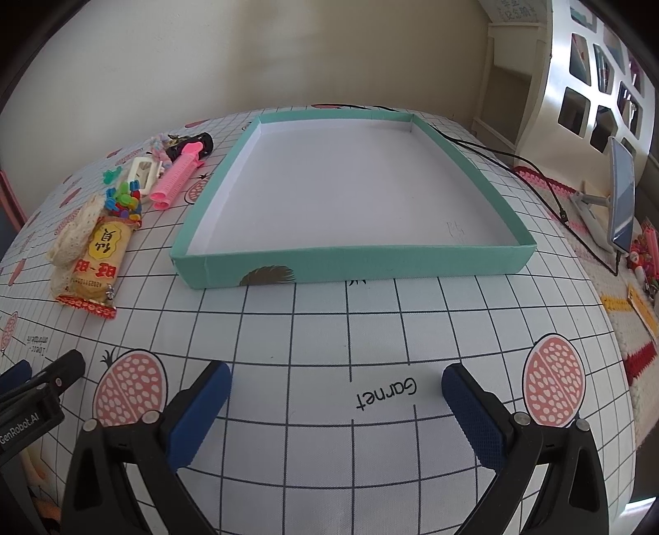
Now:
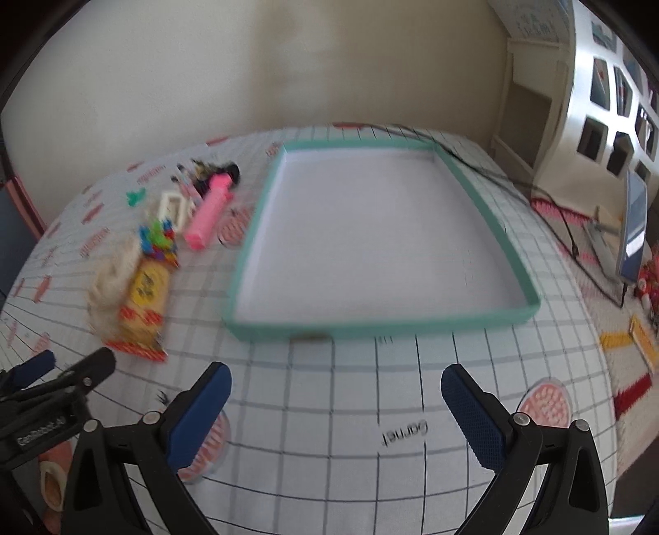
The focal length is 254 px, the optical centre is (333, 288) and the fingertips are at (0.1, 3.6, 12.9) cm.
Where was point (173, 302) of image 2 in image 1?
[131, 260]
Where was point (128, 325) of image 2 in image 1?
[81, 278]
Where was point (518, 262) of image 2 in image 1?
[504, 206]
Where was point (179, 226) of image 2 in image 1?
[147, 189]
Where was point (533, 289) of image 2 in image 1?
[525, 229]
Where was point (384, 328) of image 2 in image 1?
[354, 257]
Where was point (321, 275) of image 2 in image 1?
[286, 222]
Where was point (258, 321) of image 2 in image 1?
[209, 254]
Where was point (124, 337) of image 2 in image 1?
[76, 292]
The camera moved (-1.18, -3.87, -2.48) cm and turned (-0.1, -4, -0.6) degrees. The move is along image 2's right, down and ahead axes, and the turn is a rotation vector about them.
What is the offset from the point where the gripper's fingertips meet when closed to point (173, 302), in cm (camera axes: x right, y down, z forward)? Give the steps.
Same point in image 1: (131, 260)
Lens distortion: too large to triangulate
Estimated depth ≈ 19.9 cm
Right of the camera ≈ -14.6 cm
Down from the camera ≈ 1.2 cm
From the fingertips = (right, down, depth) - fingertips = (-14.6, 1.2, 19.9) - (0.1, 3.6, 12.9) = (-14.7, -2.4, 7.0) cm
Is that point where the fingertips would close? no
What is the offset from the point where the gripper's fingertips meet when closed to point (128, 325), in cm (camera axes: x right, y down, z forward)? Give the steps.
Same point in image 1: (81, 278)
Lens distortion: too large to triangulate
Estimated depth ≈ 15.5 cm
Right of the camera ≈ -16.7 cm
Down from the camera ≈ 3.0 cm
From the fingertips = (right, down, depth) - fingertips = (-16.7, 3.0, 15.5) - (0.1, 3.6, 12.9) = (-16.8, -0.6, 2.6) cm
Is that point where the fingertips would close? no
